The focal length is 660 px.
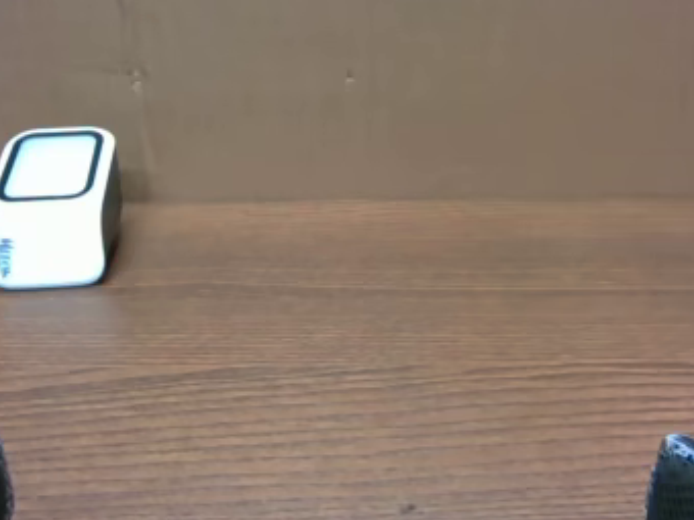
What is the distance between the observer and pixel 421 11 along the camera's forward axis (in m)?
0.555

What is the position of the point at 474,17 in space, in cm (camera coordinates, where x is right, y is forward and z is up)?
(10.9, 55.8, 20.7)

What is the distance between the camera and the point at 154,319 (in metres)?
0.459

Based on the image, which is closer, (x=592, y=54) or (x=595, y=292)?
(x=595, y=292)

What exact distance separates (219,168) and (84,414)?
1.003 feet

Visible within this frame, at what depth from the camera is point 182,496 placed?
1.060 feet

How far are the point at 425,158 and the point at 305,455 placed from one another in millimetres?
348

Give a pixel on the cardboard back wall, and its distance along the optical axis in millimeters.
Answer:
(497, 29), 563 millimeters

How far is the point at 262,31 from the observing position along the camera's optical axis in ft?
1.845

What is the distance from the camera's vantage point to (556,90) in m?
0.588

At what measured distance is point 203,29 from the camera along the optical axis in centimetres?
56.1

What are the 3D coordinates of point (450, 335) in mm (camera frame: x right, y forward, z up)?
(67, 441, -49)

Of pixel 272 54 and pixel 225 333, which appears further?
pixel 272 54

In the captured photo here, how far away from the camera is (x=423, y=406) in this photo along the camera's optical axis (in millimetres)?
380

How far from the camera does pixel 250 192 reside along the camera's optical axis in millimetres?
634

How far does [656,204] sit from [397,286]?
11.34 inches

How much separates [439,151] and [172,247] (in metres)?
0.258

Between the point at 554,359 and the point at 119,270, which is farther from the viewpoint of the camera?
the point at 119,270
